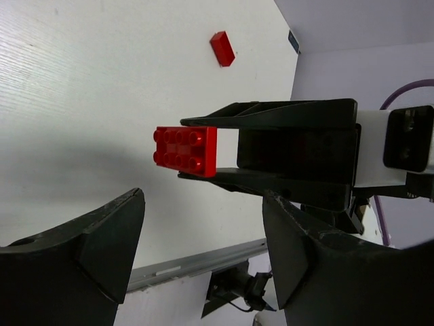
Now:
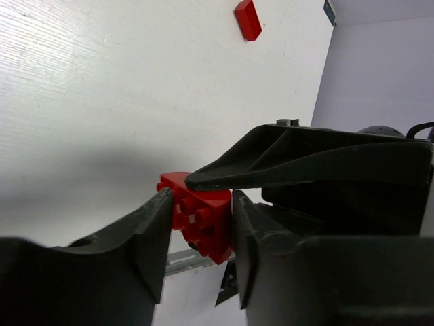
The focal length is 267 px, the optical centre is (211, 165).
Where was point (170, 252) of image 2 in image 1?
[157, 262]
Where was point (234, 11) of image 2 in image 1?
[210, 42]
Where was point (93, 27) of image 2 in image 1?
[89, 55]
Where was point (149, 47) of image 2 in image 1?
[137, 72]
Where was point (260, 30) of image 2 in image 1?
[234, 58]
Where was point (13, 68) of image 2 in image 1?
[20, 89]
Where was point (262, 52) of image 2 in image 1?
[236, 76]
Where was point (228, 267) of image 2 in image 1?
[212, 277]
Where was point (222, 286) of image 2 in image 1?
[207, 298]
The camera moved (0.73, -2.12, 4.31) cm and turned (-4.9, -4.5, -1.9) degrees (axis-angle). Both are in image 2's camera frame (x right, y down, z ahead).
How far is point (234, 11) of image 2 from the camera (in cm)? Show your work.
In image 1: (210, 42)
Lens distortion: small
With the camera's turn undone = (210, 42) rotated by (4.9, 4.5, 1.9) degrees = (236, 13)
Shift in x = 236 - 234 = 2 px, too small to triangulate
Depth by eye: about 47.5 cm
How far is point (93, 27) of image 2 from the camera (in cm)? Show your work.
In image 1: (89, 55)
Lens distortion: small
With the camera's turn undone = (89, 55) rotated by (4.9, 4.5, 1.9) degrees = (113, 28)
Shift in x = 113 - 93 = 20 px
Pixels from centre = 113 - 211 = -98 px
Depth = (focal length * move right - pixels from centre * move ahead) / shift = (267 * 0.73 - (-98) * 4.31) / 20 = (194.91 - (-422.38)) / 20 = 617.29 / 20 = 30.9 cm
